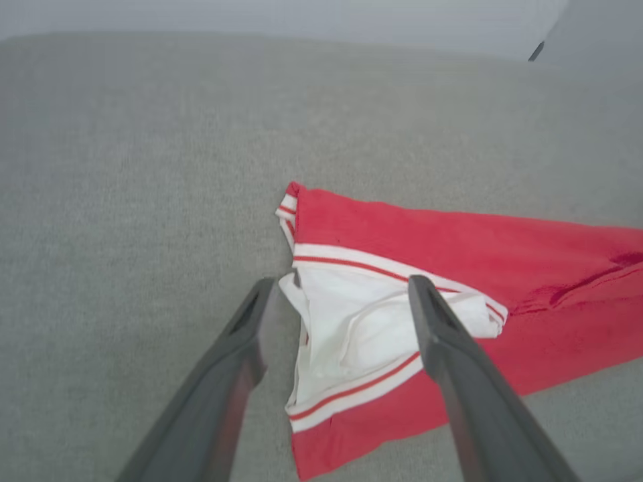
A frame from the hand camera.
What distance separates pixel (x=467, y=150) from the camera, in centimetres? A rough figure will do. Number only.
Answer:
33
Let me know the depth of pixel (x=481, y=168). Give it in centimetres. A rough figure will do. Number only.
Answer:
32
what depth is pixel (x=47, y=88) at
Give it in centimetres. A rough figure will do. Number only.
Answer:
32
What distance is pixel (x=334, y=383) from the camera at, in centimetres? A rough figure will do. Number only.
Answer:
22
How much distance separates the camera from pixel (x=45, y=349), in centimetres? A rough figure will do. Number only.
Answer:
22
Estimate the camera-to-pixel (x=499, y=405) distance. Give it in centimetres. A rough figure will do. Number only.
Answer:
6
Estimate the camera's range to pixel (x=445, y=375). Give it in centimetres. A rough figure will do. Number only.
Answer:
7
